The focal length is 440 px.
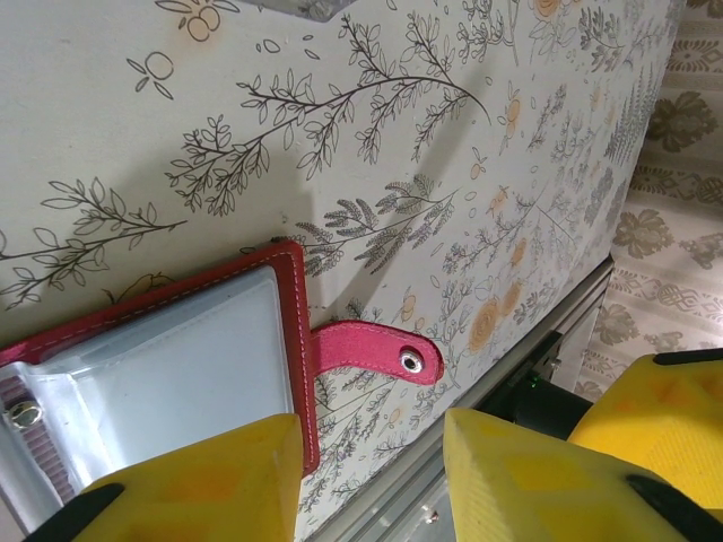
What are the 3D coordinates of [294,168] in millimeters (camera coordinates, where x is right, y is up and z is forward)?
(-21, 31, 133)

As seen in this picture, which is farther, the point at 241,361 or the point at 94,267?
the point at 241,361

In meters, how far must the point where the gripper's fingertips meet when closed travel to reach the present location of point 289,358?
0.062

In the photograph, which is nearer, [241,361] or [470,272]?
[241,361]

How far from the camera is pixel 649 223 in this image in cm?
56.5

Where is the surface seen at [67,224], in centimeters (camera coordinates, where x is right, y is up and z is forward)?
(-6.3, 1.0, 9.2)

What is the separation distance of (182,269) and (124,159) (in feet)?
0.103

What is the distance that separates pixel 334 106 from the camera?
13.7cm

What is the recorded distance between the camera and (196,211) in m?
0.113

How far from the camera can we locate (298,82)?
0.407ft

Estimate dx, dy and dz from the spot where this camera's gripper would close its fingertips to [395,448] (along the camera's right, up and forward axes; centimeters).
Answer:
(1.6, -7.0, 16.4)

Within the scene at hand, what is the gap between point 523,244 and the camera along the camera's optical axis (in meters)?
0.308

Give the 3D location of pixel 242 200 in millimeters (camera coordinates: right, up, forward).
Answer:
(-34, 20, 122)

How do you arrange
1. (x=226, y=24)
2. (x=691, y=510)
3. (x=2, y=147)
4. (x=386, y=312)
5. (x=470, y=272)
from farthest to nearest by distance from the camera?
(x=470, y=272) → (x=386, y=312) → (x=226, y=24) → (x=2, y=147) → (x=691, y=510)

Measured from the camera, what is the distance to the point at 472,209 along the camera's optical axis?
230 mm

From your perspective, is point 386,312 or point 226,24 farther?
point 386,312

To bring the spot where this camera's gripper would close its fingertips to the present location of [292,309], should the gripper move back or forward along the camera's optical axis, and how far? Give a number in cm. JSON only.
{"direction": "forward", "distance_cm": 4.9}

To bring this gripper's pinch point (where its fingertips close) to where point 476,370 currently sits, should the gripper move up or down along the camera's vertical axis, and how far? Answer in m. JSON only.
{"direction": "down", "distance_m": 0.038}

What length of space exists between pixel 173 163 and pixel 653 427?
0.133 m

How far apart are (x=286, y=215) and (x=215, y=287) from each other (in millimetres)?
33

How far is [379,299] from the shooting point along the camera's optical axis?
192 mm

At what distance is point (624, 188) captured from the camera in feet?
1.647

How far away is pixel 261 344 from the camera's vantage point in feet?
0.439

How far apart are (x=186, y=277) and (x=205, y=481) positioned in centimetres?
6.3

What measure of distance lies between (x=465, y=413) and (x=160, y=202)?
84 mm

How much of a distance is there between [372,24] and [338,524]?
9.21 inches

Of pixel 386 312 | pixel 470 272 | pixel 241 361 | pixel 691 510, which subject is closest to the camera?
pixel 691 510
